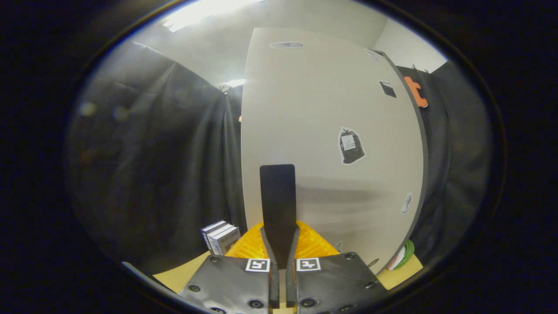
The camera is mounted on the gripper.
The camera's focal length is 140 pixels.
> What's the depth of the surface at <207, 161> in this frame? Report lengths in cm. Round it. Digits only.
85
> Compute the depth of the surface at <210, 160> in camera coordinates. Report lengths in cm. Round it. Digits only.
87
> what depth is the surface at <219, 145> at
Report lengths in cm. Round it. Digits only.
93
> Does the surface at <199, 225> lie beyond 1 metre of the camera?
Nope.
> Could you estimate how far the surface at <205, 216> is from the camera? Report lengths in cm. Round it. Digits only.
76
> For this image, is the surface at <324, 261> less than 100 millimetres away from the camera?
Yep.
